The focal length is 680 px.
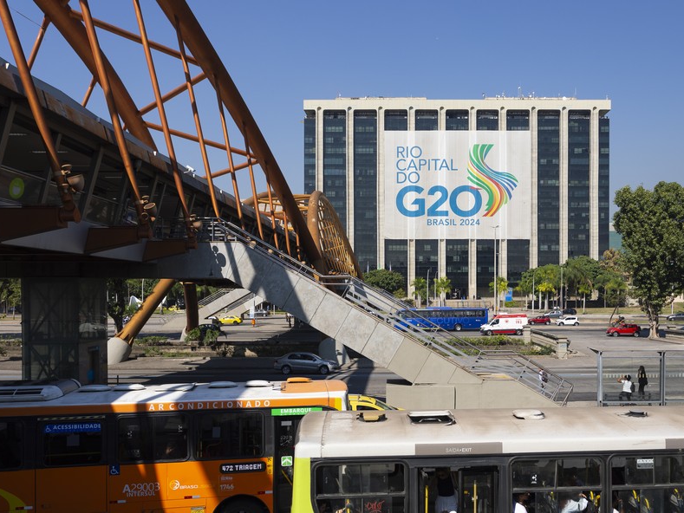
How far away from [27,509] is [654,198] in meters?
56.7

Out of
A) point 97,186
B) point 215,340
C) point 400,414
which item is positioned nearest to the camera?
point 400,414

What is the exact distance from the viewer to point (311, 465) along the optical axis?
9464 mm

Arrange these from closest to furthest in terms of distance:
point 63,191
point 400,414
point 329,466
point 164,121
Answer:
point 329,466 → point 400,414 → point 63,191 → point 164,121

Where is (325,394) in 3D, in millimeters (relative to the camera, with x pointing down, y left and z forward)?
(2751, 329, 13544)

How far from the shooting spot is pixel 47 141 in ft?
46.2

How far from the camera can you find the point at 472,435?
991 centimetres

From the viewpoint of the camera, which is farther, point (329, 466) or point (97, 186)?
point (97, 186)

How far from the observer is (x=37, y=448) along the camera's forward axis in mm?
12628

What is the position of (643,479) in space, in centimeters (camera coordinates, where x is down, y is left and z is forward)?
(318, -430, 976)

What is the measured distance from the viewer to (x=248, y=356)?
46199 millimetres

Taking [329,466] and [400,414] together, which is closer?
[329,466]

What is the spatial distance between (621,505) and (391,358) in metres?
11.6

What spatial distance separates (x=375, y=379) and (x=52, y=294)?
57.5ft

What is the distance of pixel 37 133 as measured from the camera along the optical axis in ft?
55.1

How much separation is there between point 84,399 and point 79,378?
11.0m

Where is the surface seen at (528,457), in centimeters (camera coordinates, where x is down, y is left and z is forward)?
(287, -265, 972)

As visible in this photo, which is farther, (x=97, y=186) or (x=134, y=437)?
(x=97, y=186)

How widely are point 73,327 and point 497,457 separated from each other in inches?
699

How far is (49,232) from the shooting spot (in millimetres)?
16919

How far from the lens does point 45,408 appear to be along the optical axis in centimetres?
1271

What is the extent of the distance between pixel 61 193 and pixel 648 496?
1229 cm

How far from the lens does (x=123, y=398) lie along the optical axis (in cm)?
1326
